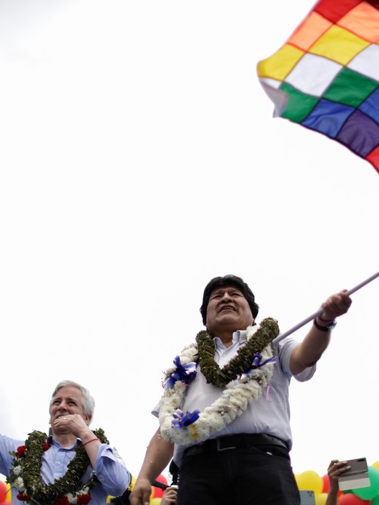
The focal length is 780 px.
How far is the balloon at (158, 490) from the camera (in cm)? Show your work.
Edges: (162, 474), (155, 498)
Real size ≈ 25.1 cm
Size in pixels = √((162 − 155)² + (498 − 474)²) = 25 px
Depth = focal length × real size / size in pixels = 780 × 25.1 / 25 = 783.1 cm
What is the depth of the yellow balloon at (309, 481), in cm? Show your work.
Edges: (296, 482), (323, 482)
Real size ≈ 26.0 cm
Size in pixels = 323 − 296 = 27 px
Depth = focal length × real size / size in pixels = 780 × 26.0 / 27 = 751.1 cm
